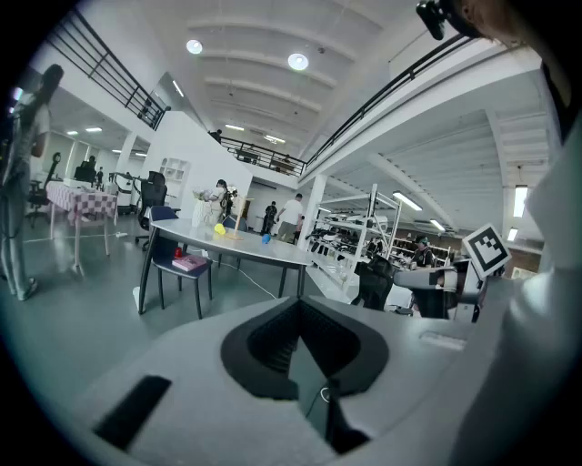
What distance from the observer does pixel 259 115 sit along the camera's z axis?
6034 mm

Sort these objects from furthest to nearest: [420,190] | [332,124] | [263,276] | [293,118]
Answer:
[293,118], [332,124], [420,190], [263,276]

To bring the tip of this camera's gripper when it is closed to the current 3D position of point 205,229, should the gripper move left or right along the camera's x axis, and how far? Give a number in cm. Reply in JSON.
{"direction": "left", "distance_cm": 72.0}

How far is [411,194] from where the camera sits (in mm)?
3088

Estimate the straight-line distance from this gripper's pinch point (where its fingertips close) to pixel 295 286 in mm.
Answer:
2155

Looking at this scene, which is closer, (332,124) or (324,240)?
(324,240)

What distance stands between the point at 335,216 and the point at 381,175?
67.18 inches

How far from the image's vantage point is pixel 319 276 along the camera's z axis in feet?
8.952

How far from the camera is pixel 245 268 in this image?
87.06 inches

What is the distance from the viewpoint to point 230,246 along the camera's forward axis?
784 millimetres

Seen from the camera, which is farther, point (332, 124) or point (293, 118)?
point (293, 118)

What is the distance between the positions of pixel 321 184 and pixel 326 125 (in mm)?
3041

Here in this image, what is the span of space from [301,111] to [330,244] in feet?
21.503

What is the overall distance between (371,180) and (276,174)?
12.113 ft

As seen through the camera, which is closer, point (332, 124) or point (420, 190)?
point (420, 190)

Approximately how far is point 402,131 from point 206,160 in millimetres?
4745

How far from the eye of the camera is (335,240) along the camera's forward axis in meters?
2.316

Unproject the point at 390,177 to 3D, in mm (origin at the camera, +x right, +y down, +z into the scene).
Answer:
(2333, -1275, 2856)

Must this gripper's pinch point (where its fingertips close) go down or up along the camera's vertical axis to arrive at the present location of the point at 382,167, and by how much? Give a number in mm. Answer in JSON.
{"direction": "up", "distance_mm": 1247}

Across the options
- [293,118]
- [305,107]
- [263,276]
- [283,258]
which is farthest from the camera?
[293,118]

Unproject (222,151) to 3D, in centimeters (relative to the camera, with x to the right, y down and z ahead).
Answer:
(-225.4, -242.5, 361.7)

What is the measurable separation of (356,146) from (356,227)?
137.5 centimetres

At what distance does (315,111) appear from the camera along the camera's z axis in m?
5.075

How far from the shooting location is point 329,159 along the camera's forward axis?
2905 millimetres

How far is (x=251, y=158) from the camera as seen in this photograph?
18.174ft

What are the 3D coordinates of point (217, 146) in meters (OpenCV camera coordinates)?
(-2.403, -2.575, 3.549)

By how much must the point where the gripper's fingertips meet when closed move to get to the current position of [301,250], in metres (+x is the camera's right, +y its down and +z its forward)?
(0.050, 0.143, 1.165)
